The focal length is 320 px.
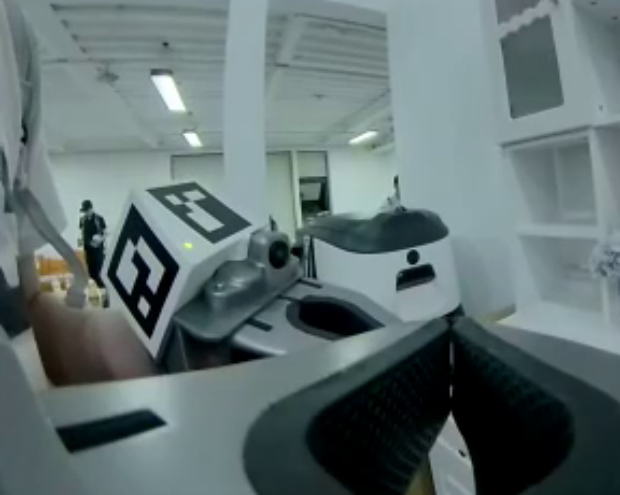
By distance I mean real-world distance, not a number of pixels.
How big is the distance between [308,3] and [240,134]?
0.917 meters

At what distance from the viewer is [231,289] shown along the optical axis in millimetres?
198

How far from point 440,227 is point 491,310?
1.491 ft

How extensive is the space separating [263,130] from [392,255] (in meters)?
1.037

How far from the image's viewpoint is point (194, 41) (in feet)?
8.787

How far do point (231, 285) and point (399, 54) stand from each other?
191.8cm

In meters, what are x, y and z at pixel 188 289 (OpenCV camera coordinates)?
(-0.065, 0.023, 0.189)

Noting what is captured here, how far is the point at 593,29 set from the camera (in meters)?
0.454

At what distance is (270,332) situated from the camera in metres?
0.185

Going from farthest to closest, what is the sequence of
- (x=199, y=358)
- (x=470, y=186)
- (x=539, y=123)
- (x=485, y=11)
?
1. (x=470, y=186)
2. (x=485, y=11)
3. (x=539, y=123)
4. (x=199, y=358)

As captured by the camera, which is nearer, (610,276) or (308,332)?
(308,332)

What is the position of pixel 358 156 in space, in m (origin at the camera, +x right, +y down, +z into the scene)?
(0.614, -1.239, 4.421)

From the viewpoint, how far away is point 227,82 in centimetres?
167.5

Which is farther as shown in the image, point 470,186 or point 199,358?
point 470,186

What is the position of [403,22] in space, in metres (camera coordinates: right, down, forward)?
(0.444, -1.280, 1.555)

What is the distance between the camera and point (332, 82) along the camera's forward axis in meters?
3.391

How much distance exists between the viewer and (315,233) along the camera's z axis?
1311 mm

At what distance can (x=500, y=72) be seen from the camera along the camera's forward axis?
0.689 m

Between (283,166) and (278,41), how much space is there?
2393 mm

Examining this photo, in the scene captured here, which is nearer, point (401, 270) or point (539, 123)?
point (539, 123)

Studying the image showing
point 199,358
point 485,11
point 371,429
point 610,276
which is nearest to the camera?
point 371,429

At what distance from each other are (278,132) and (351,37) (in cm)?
227.1

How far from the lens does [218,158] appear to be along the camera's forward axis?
17.178 feet
